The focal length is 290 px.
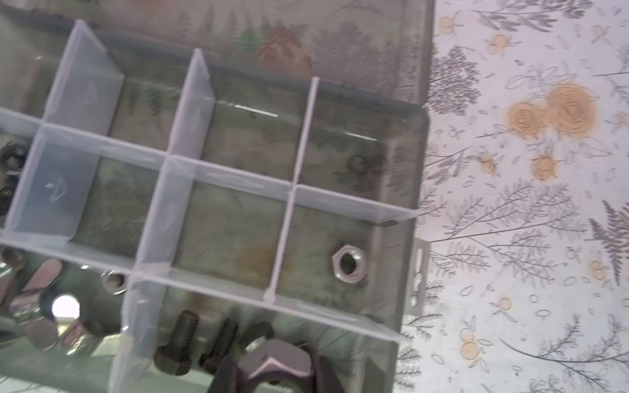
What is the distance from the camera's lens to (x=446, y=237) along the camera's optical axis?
0.773 ft

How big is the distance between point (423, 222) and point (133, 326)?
206mm

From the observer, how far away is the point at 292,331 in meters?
0.203

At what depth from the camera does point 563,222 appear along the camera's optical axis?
25.3cm

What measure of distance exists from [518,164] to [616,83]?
4.55 inches

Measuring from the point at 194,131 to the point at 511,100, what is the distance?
25.4 cm

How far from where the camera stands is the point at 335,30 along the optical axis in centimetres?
25.4

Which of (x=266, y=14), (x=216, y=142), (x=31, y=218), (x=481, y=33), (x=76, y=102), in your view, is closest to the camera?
(x=31, y=218)

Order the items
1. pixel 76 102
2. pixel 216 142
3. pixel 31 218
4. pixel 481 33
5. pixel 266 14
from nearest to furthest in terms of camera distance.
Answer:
pixel 31 218
pixel 76 102
pixel 216 142
pixel 266 14
pixel 481 33

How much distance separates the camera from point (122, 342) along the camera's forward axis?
0.137m

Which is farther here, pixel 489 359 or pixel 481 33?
pixel 481 33

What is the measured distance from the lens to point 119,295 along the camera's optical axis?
18.8 centimetres

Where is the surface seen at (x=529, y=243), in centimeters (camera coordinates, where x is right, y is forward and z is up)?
(16.2, 24.5, -3.4)

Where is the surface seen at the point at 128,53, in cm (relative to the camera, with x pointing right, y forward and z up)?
(-12.7, 18.9, 9.1)

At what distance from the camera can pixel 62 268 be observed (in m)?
0.182

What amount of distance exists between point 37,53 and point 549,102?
41.3cm

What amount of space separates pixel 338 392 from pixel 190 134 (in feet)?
0.530

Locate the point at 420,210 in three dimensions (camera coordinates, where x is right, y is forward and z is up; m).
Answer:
(0.079, 0.237, -0.011)

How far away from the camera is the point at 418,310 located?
0.220 meters

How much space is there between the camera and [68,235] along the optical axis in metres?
0.183

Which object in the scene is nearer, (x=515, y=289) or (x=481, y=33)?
(x=515, y=289)

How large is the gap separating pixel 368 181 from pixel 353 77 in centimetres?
8.2
